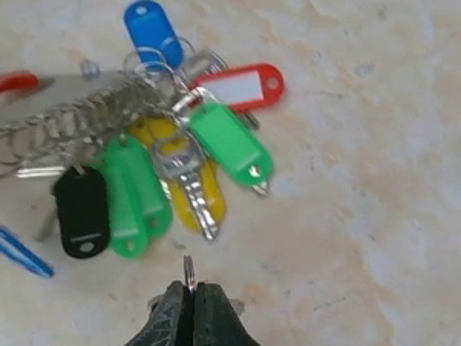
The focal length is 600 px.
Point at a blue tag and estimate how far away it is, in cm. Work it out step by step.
Position in the image: (147, 23)
Edge pixels: (133, 46), (172, 27)
Apparent span = sqrt((172 - 133)**2 + (46 - 27)**2) = 43 px
Actual span ~ 2.2 cm
Distance from the camera = focal length * actual span / apparent span = 600 * 2.2 / 43 = 30.7 cm
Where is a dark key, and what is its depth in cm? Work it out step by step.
Position in the image: (80, 189)
Edge pixels: (76, 169), (91, 256)
Apparent span = sqrt((91 - 76)**2 + (256 - 169)**2) = 88 px
Actual span ~ 3.9 cm
Distance from the camera = focal length * actual span / apparent span = 600 * 3.9 / 88 = 26.6 cm
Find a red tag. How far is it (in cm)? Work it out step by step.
Position in the image: (247, 88)
Edge pixels: (213, 95), (282, 80)
Apparent span = sqrt((282 - 213)**2 + (95 - 80)**2) = 71 px
Actual span ~ 3.5 cm
Distance from the camera = focal length * actual span / apparent span = 600 * 3.5 / 71 = 29.6 cm
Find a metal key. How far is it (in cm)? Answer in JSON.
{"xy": [178, 156], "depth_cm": 28.3}
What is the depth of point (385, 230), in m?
0.28
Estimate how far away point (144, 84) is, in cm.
28.4
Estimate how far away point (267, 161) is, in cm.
28.5
